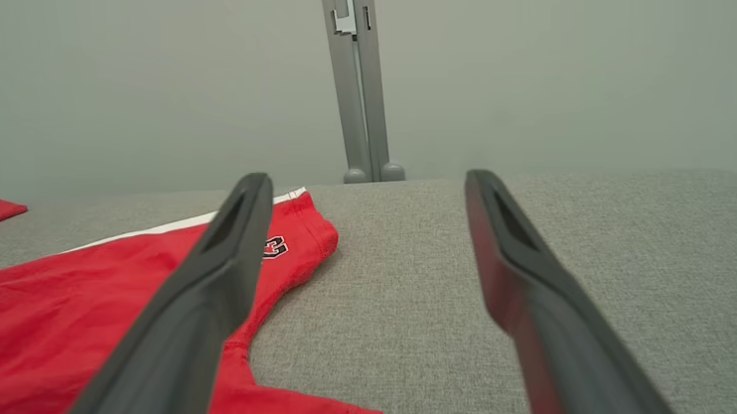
The actual distance between pixel [534, 105] and pixel [557, 18] is close to 124 millimeters.
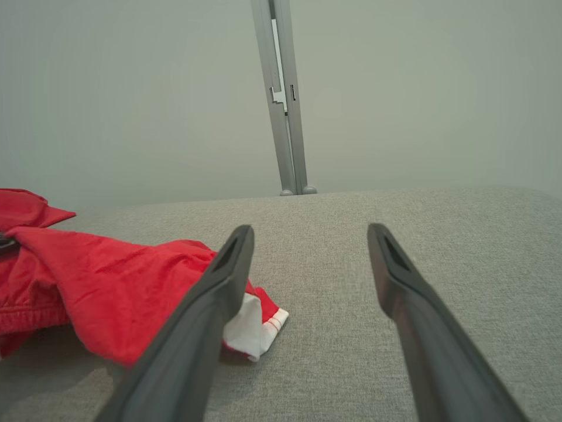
The actual distance between pixel [307, 394] and pixel [203, 340] is close to 147 millimeters.
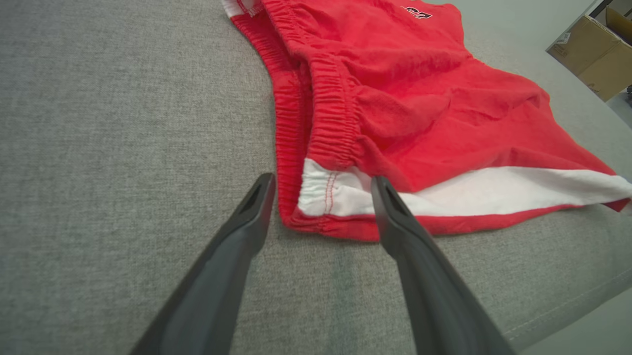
The actual distance between pixel [342, 248] and pixel [546, 205] is close to 166 millimeters.
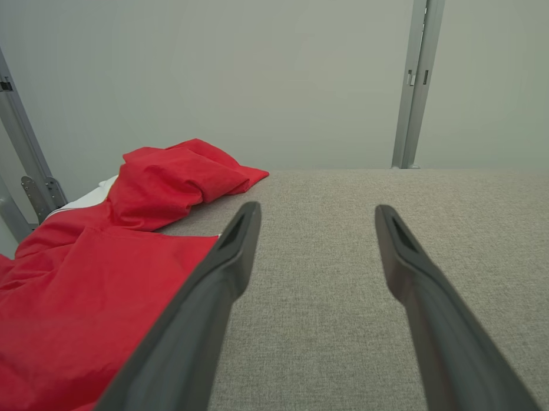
The actual distance between pixel [482, 150] and pixel [525, 346] is close to 714 millimeters.
